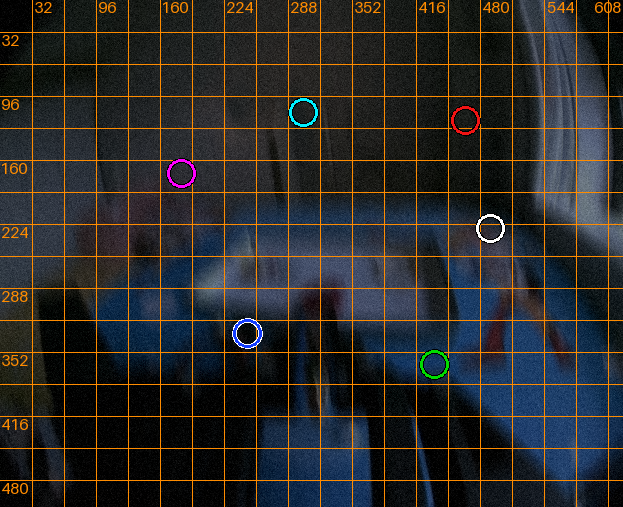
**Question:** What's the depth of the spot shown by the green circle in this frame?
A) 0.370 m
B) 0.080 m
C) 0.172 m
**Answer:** C

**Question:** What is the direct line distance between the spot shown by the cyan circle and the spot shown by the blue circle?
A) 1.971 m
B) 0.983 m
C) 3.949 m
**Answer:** B

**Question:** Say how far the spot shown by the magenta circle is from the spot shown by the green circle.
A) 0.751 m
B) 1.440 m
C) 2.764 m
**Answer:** B

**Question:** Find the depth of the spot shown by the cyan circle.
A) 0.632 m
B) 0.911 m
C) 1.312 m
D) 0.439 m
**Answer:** B

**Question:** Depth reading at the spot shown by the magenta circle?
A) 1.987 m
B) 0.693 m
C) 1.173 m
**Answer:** C

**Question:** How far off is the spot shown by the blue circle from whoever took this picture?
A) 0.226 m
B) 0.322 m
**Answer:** A

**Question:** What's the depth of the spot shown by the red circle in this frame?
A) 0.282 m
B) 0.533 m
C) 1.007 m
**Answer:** B

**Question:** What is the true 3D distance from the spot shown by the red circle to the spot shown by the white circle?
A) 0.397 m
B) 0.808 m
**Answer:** A

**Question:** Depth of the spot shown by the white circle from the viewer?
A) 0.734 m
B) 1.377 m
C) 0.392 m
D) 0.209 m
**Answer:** C

